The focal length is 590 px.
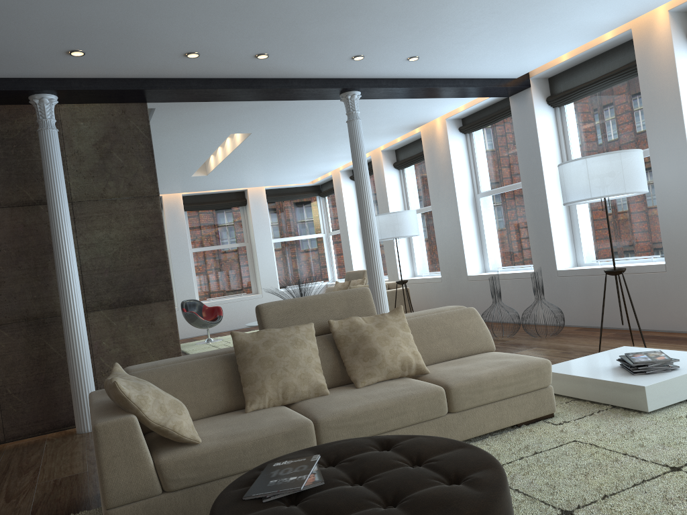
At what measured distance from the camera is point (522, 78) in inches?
279

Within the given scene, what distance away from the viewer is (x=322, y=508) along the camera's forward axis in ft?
6.22

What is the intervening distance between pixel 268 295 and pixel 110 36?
909 centimetres

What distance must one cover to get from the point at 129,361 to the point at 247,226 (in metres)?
8.01

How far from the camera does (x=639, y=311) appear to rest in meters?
6.14

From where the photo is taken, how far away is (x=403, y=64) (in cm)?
594

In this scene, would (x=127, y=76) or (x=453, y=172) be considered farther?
(x=453, y=172)

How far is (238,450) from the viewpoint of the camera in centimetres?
279

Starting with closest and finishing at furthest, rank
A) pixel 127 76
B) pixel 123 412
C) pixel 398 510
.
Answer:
pixel 398 510 < pixel 123 412 < pixel 127 76

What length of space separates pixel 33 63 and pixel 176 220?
25.8ft

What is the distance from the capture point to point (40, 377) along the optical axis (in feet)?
17.0

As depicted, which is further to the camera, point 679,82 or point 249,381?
point 679,82

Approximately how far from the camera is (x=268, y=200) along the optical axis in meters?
13.5

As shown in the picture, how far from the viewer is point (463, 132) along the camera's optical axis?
8836 millimetres

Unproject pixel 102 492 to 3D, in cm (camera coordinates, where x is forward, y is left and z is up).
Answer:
(256, 104, -101)

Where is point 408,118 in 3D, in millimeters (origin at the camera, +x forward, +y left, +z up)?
(8343, -917, 1952)

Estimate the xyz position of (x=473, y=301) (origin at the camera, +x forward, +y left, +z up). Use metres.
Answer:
(8.69, -1.90, -0.64)

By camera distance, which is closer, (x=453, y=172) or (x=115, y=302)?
(x=115, y=302)

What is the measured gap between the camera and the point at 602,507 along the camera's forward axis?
237cm

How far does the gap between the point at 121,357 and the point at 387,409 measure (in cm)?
327

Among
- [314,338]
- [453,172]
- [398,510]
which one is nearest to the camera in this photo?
[398,510]

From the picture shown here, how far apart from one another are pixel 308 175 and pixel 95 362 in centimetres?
754

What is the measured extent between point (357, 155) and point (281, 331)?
10.5ft
